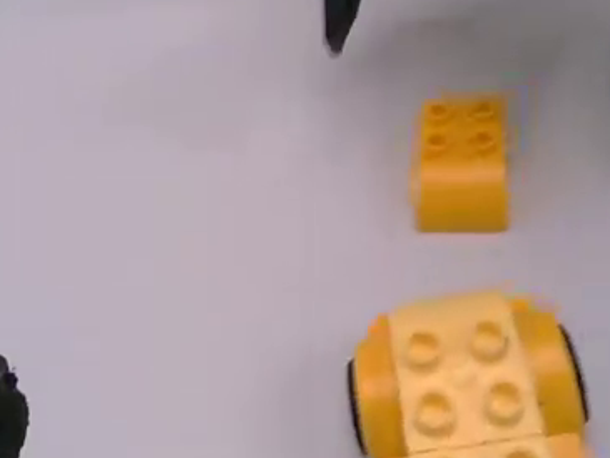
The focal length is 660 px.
three-part gripper move to the black wheel at <584, 398>	68 mm right; 63 mm down; 59 mm forward
the yellow plastic block at <460, 159> approach depth from the fingertips	137 mm
L/R offset from the jaws to the yellow plastic block at <460, 159>	46 mm right
